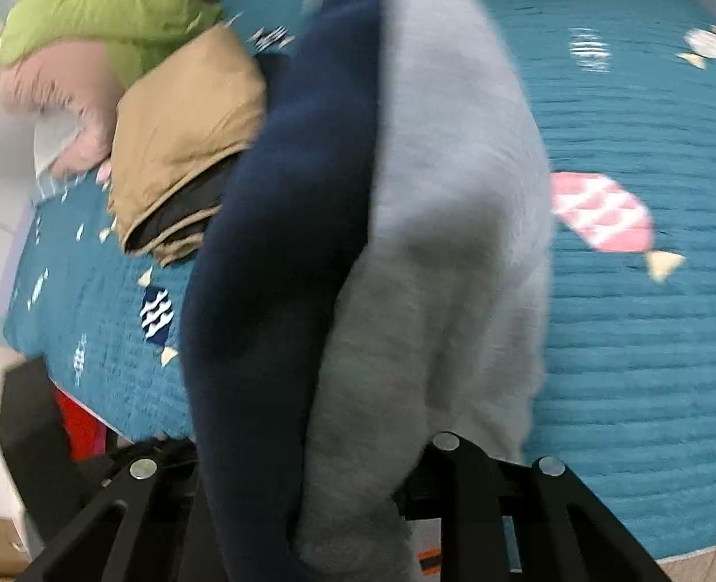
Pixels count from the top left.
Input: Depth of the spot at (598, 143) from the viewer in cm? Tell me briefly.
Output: The spot at (598, 143) is at a depth of 23.3 cm.
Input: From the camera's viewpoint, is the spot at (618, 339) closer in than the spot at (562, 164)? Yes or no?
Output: yes
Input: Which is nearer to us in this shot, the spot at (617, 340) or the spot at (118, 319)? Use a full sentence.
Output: Between the spot at (617, 340) and the spot at (118, 319), the lens is nearest to the spot at (617, 340).
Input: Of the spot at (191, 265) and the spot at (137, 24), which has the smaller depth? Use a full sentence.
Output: Between the spot at (191, 265) and the spot at (137, 24), the one that comes first in depth is the spot at (191, 265).
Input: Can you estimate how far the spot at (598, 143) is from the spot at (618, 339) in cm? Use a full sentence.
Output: A string stretched from the spot at (618, 339) to the spot at (598, 143) would measure 16.7 cm.
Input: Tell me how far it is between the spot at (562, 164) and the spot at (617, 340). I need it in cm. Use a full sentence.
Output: A string stretched from the spot at (562, 164) to the spot at (617, 340) would measure 14.9 cm.
